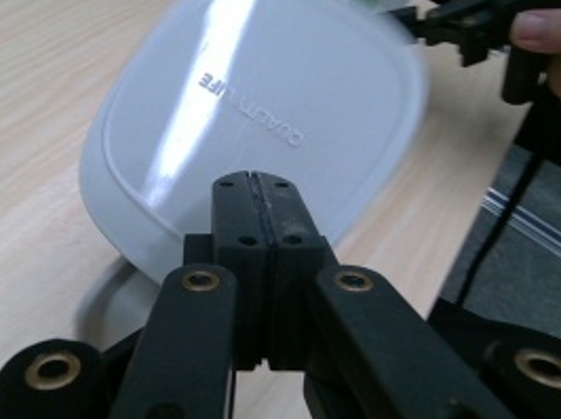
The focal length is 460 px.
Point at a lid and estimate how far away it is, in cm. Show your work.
Position in the image: (273, 81)
Endpoints: (137, 52), (359, 213)
Size in the image = sqrt((359 - 137)^2 + (213 - 52)^2) = 274 px
Actual size ≈ 8.9 cm
Depth = focal length * actual size / size in the image = 460 * 8.9 / 274 = 14.9 cm
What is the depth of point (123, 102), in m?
0.147
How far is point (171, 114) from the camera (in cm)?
14.9
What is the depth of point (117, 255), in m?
0.239
